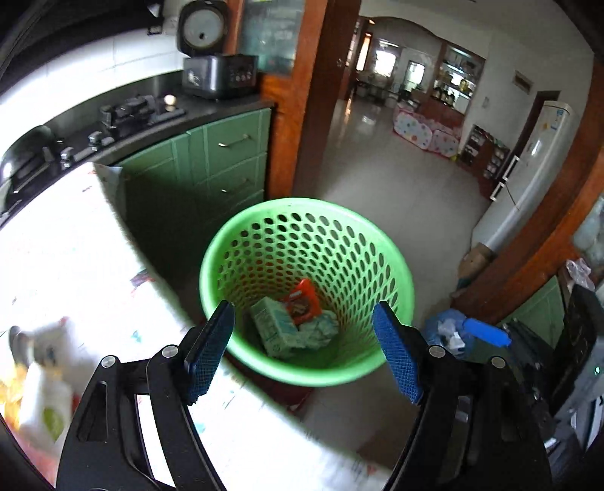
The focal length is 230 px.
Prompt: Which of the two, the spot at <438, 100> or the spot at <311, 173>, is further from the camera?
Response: the spot at <438, 100>

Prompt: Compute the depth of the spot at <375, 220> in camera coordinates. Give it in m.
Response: 1.61 m

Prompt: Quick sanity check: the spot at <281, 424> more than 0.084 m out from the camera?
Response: yes

